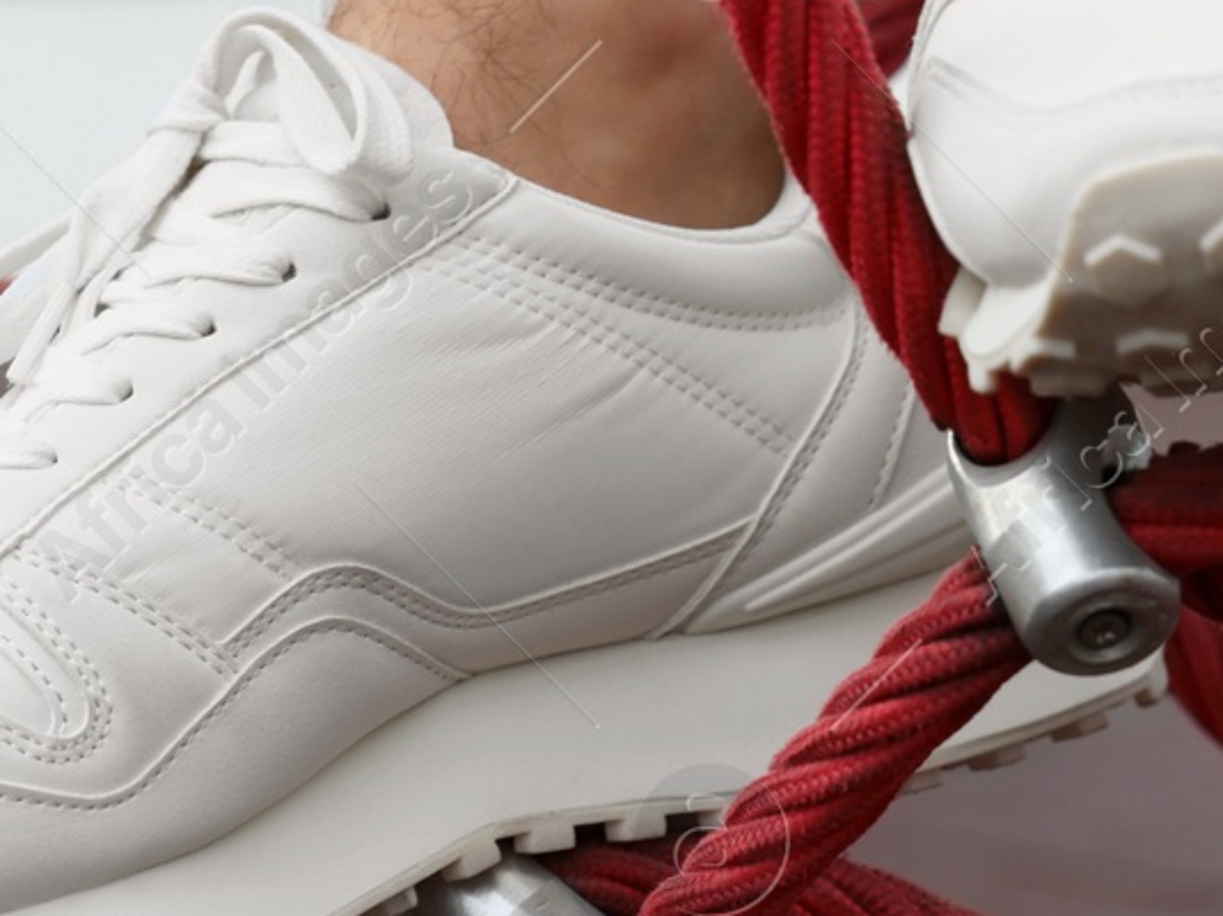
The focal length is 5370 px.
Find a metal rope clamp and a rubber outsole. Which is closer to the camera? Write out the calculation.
Metal rope clamp: pixel (1070, 541), depth ≈ 79.0 cm
Rubber outsole: pixel (278, 859), depth ≈ 88.8 cm
Depths: 79.0 < 88.8
Closer: metal rope clamp
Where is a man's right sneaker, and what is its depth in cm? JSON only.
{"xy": [253, 598], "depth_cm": 89.3}
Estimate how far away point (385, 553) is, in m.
0.899
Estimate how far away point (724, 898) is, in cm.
82.6
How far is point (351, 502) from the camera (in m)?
0.900
